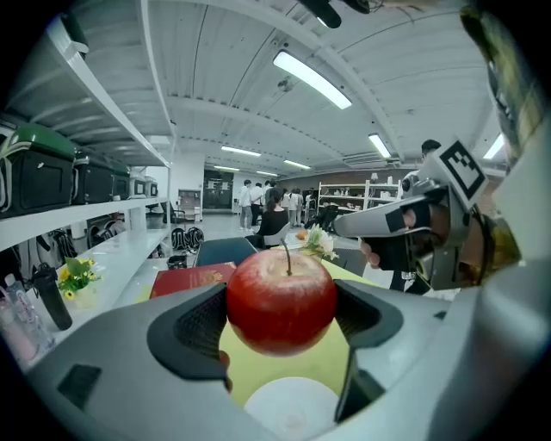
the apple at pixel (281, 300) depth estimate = 0.06 m.
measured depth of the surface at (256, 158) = 5.22 m.
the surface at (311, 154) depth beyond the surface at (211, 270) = 3.98 m.
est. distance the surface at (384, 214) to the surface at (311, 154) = 5.02 m.
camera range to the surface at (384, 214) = 0.11 m.
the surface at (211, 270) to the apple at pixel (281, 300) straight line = 0.44 m.
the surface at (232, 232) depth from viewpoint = 3.74 m.
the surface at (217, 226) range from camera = 4.27 m.
